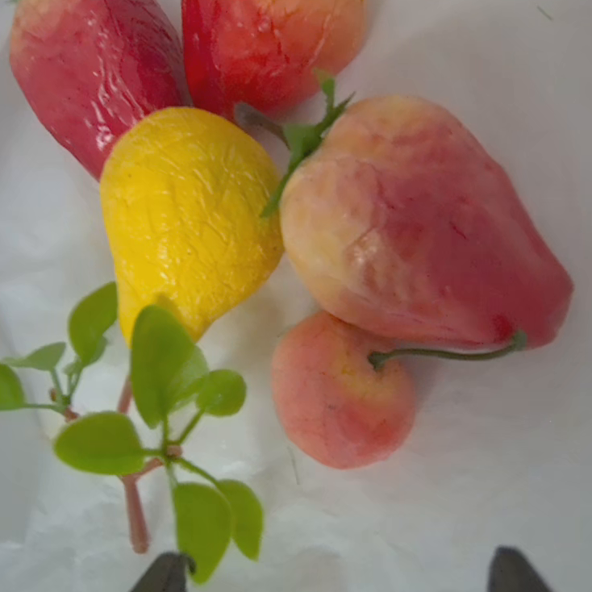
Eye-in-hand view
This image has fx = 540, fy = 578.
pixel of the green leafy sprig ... (x=150, y=406)
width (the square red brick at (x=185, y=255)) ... not in the image
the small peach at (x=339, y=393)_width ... 0.039 m
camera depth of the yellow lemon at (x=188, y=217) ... 0.138 m
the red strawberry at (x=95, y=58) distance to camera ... 0.168 m
